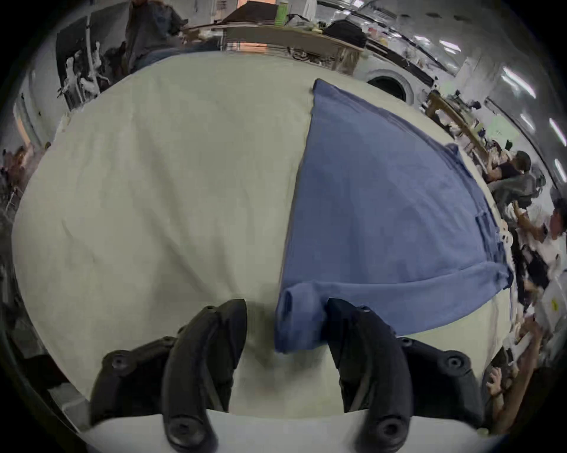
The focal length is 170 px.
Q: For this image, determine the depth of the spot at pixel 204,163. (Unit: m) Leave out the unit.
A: 0.119
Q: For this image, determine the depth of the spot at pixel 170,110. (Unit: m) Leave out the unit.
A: 0.142
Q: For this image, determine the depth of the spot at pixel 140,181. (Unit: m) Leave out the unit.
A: 0.102
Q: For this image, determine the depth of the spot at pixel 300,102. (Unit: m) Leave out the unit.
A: 0.192
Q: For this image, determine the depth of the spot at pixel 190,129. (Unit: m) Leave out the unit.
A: 0.132
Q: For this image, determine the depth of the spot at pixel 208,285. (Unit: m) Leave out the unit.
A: 0.092
